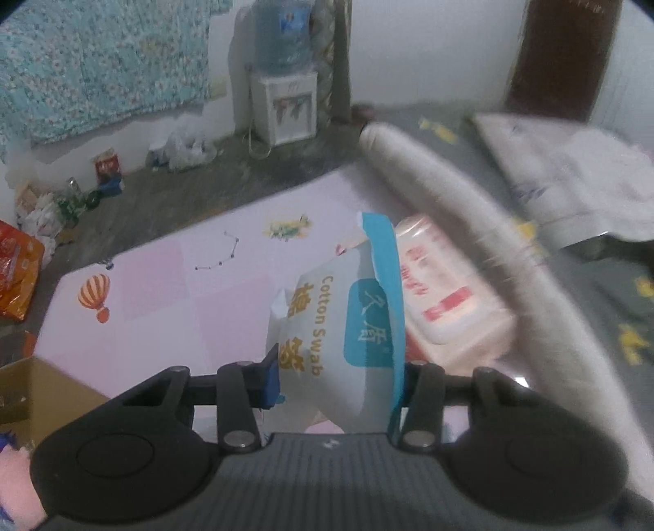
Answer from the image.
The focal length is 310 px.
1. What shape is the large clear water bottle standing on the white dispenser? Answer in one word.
Cylindrical
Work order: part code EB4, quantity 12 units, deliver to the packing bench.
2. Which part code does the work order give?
The work order gives part code EB4.
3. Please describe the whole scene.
A dark gripper is at the bottom of the view, with a white and blue packet labelled Cotton Swab between its jaws. Behind it is a pale mat with pink squares and a hot air balloon picture, with another plastic-wrapped pack lying on it and a long whitish roll beside it. Further back are a grey floor with assorted bags and packets, a water dispenser, and a blue floral cloth against a white wall.
4. Which has the larger distance to the camera, the spot at 445,294 or the pink play mat at 171,286?
pink play mat
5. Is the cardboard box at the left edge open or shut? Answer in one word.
Open
